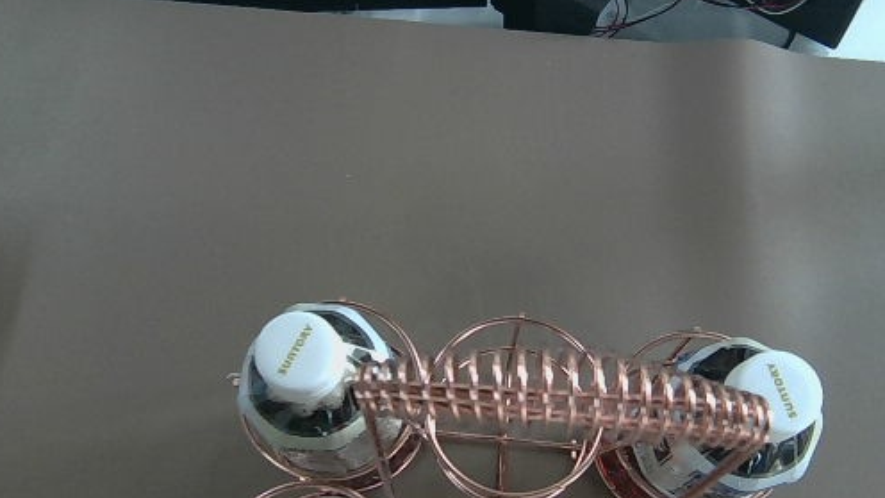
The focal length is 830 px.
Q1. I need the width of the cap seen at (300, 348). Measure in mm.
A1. 33

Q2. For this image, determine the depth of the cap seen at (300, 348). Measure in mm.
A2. 295

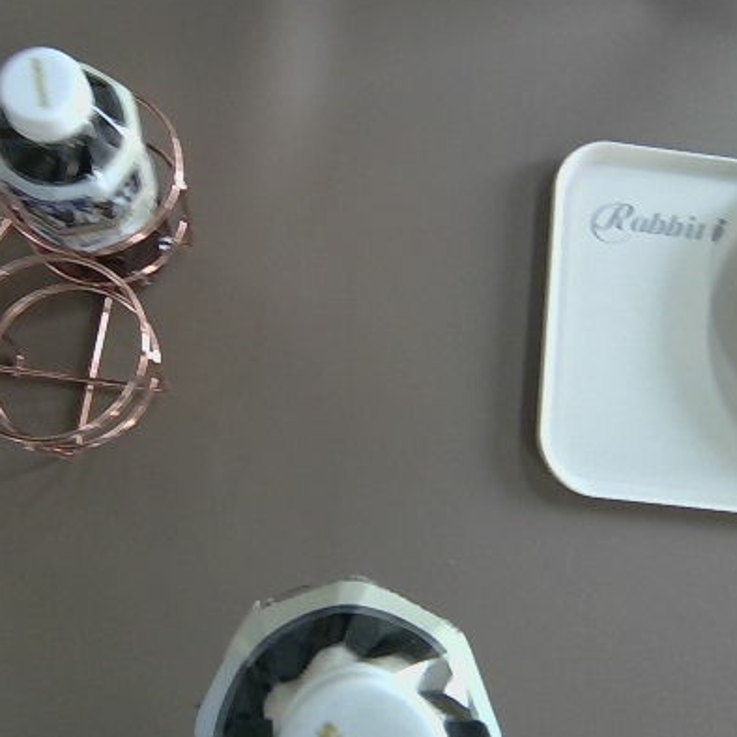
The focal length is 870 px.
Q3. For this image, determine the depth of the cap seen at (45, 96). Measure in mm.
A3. 308

